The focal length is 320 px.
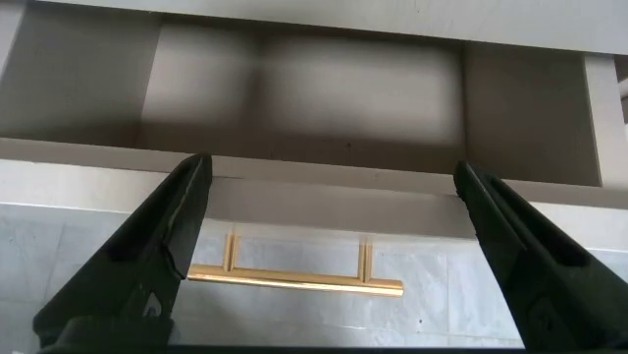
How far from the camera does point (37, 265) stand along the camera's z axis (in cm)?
56.6

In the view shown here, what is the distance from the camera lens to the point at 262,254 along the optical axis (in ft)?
1.988

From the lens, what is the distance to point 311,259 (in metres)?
0.599

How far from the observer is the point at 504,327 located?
589mm

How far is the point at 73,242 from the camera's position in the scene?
57.5 cm

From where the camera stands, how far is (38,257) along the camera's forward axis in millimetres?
569

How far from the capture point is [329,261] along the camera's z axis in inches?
24.50

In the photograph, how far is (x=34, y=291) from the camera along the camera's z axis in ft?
1.824
